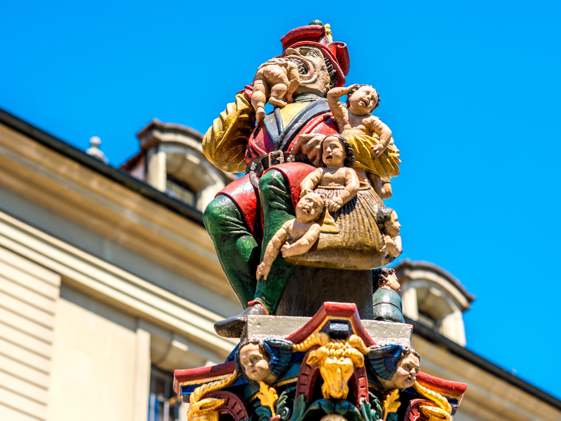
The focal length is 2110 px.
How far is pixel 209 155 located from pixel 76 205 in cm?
2454

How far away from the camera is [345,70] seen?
12.4m

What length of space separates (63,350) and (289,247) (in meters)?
24.7

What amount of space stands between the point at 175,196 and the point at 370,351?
31.6 m

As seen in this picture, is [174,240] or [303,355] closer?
[303,355]

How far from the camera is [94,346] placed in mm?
34376

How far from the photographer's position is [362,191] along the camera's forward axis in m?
9.88

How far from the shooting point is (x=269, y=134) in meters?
10.8

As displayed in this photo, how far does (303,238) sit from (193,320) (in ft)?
89.9

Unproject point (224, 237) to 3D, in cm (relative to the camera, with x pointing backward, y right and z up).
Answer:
(-1025, -27, -13)

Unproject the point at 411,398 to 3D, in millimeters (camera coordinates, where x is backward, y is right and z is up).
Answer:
(-9307, 577, -828)

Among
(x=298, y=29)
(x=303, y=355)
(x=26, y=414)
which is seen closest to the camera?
(x=303, y=355)

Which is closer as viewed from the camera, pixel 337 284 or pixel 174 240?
pixel 337 284

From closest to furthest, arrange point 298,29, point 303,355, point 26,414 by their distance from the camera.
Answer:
point 303,355
point 298,29
point 26,414

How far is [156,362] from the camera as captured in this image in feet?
118

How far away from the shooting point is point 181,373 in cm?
955

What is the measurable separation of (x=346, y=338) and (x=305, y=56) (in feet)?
11.2

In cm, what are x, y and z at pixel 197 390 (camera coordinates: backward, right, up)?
(-943, -37, -80)

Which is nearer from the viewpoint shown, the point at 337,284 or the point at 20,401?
the point at 337,284

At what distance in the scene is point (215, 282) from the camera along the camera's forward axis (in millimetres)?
37972

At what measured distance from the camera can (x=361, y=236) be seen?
30.8 feet

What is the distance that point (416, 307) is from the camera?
149ft

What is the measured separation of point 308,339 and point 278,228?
98 cm
